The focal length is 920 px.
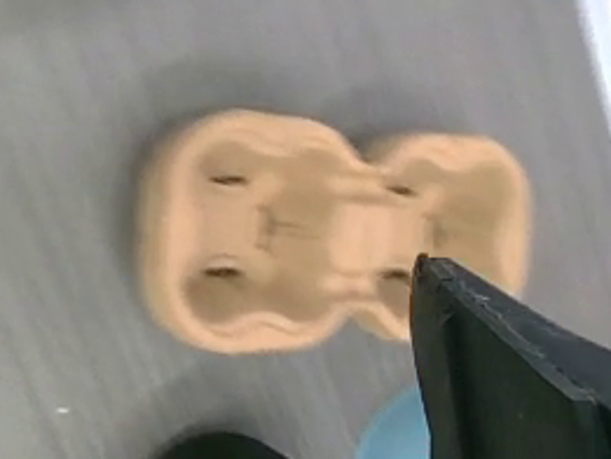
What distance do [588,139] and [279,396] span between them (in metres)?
0.280

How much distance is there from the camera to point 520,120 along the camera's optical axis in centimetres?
59.0

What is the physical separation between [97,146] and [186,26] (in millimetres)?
76

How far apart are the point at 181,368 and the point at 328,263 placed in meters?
0.095

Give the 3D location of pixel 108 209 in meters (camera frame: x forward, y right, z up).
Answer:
(0.434, -0.095, 0.010)

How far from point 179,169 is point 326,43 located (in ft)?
0.506

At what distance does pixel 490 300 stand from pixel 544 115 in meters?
0.502

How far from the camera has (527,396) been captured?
102 millimetres

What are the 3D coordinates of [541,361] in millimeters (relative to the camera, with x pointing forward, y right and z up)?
(101, 24, -14)

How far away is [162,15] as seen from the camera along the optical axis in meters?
0.441

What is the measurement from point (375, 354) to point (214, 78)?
7.38 inches

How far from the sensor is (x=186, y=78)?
45.2 centimetres

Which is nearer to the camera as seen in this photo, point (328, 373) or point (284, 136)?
point (284, 136)

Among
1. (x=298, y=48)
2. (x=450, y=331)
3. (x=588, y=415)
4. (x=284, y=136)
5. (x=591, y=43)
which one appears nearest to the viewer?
(x=588, y=415)

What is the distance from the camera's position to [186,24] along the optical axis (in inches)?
17.67

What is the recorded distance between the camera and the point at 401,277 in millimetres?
510

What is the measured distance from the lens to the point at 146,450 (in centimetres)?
45.9

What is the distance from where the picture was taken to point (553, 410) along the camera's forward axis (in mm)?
95

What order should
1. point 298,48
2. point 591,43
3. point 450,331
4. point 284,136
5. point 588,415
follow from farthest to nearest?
point 591,43 > point 298,48 > point 284,136 > point 450,331 > point 588,415

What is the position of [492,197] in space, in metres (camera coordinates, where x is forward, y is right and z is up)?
(0.498, 0.097, 0.018)

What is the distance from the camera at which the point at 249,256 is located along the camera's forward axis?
0.456 metres

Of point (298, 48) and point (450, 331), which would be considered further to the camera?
point (298, 48)

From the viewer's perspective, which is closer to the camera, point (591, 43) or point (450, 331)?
point (450, 331)
